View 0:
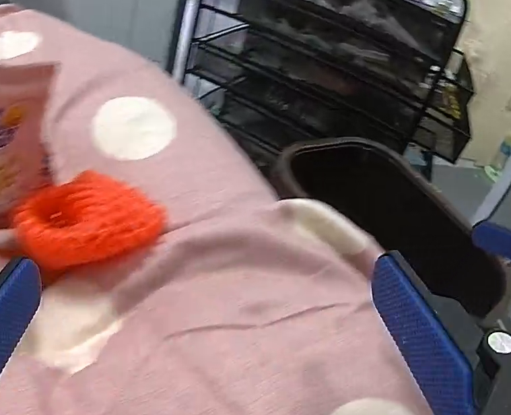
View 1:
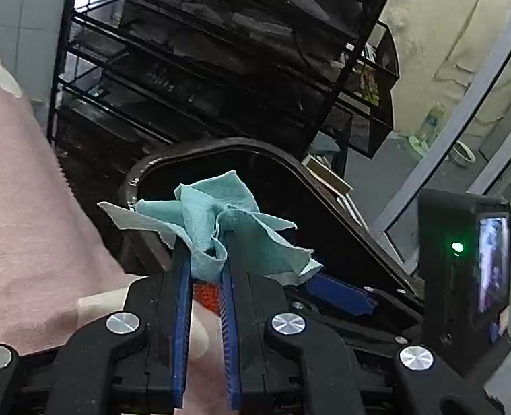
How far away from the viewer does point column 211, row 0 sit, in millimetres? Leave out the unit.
561

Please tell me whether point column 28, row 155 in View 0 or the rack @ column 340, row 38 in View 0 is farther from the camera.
rack @ column 340, row 38 in View 0

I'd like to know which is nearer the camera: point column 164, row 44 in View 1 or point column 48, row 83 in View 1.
point column 164, row 44 in View 1

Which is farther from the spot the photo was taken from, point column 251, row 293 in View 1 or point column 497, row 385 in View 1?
point column 497, row 385 in View 1

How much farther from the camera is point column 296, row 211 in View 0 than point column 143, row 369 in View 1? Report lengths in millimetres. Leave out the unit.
202

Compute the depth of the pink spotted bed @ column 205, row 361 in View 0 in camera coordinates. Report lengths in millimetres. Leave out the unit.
188

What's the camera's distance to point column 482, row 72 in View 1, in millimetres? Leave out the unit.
984

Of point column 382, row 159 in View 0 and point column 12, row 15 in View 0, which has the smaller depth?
point column 12, row 15 in View 0

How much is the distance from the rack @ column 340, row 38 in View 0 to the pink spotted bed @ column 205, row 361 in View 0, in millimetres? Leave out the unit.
643

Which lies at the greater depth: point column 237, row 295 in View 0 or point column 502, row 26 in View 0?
point column 502, row 26 in View 0

